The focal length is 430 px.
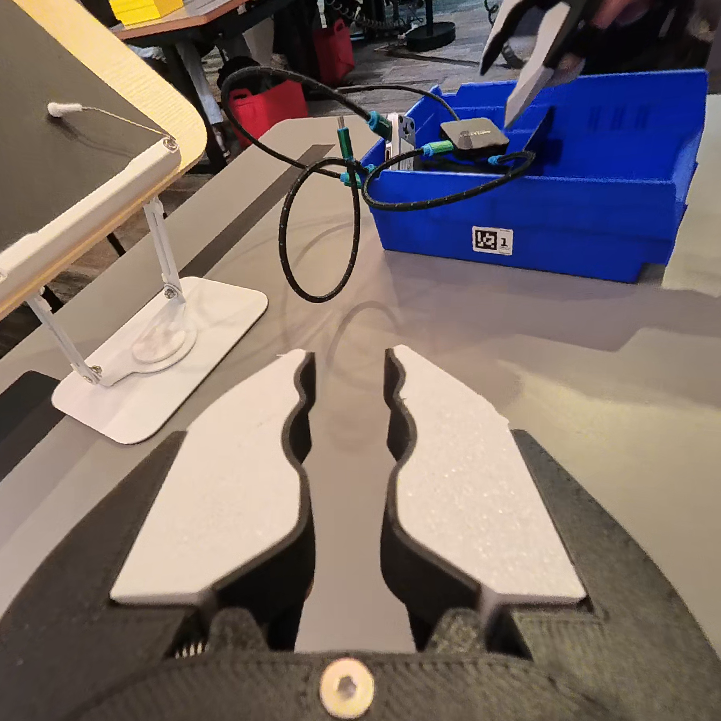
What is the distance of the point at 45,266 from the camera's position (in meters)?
0.320

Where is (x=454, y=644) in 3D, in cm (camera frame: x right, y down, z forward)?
(1.2, 3.7, 5.4)

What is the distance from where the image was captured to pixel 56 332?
38.0 centimetres

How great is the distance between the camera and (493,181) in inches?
14.52

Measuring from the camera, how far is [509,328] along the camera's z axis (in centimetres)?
40.7

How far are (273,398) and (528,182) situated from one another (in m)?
0.362

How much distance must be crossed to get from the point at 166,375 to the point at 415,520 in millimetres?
438

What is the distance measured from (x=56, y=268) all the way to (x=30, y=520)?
221mm

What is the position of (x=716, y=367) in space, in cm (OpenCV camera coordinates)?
(27.2, 0.7, 33.9)

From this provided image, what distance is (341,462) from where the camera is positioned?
1.127 feet

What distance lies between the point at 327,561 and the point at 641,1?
1.700ft

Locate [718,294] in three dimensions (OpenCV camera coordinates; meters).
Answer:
(0.308, -0.054, 0.386)

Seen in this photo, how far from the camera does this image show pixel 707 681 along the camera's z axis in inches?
2.02

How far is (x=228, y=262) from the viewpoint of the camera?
58.8 cm

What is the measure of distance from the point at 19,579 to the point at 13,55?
0.428 meters

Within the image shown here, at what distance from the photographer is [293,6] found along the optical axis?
117.91 inches

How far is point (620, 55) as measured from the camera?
7.865 ft
